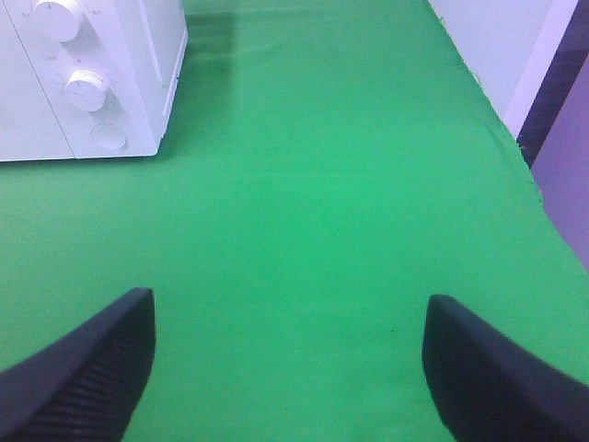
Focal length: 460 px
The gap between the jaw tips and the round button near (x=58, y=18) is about 15.2 in.
